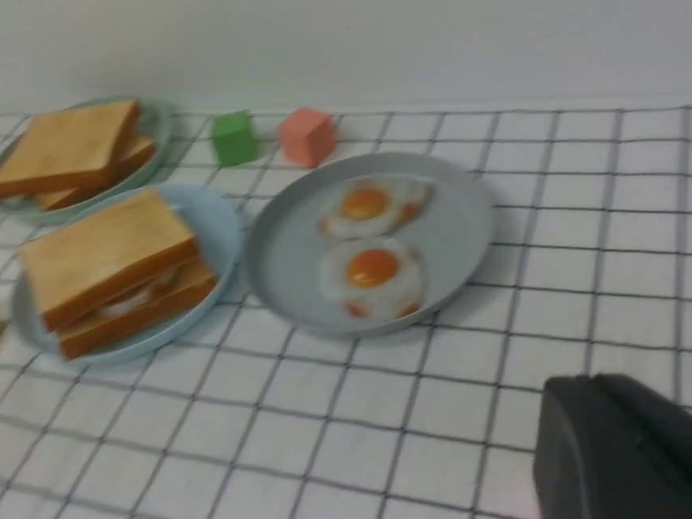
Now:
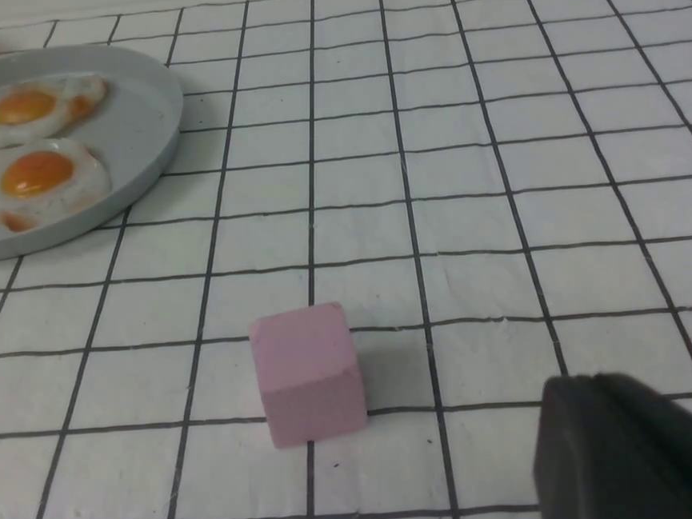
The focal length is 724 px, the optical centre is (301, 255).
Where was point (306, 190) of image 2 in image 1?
[587, 321]
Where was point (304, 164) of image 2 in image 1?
[588, 294]
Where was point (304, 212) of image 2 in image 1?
[582, 342]
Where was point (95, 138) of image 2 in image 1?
[416, 239]
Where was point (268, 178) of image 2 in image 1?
[556, 305]
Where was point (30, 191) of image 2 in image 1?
[365, 283]
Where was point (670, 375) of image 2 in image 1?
out of view
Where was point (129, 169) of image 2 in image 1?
[441, 276]
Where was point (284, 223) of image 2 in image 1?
[564, 350]
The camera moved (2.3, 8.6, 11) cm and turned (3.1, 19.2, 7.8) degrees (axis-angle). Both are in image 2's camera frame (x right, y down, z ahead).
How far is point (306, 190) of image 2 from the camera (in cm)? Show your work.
Match in image 1: (587, 321)
Lens distortion: small
Without the rotation = (587, 321) rotated by (-3.1, -19.2, -7.8) degrees = (340, 334)
Shift in y = 334 - 190 = 144 px
Pixels from centre = 334 - 255 = 79 px
Depth = (focal length * move down - pixels from centre * move ahead) / shift = (724 * 8.6 - 79 * 11) / 144 = (6226.4 - 869) / 144 = 5357.4 / 144 = 37.2 cm
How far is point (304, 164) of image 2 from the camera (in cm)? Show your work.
Match in image 1: (588, 294)
Lens distortion: small
Without the rotation = (588, 294) rotated by (-3.1, -19.2, -7.8) degrees = (338, 309)
Shift in y = 309 - 164 = 145 px
Pixels from centre = 309 - 255 = 54 px
Depth = (focal length * move down - pixels from centre * move ahead) / shift = (724 * 8.6 - 54 * 11) / 145 = (6226.4 - 594) / 145 = 5632.4 / 145 = 38.8 cm
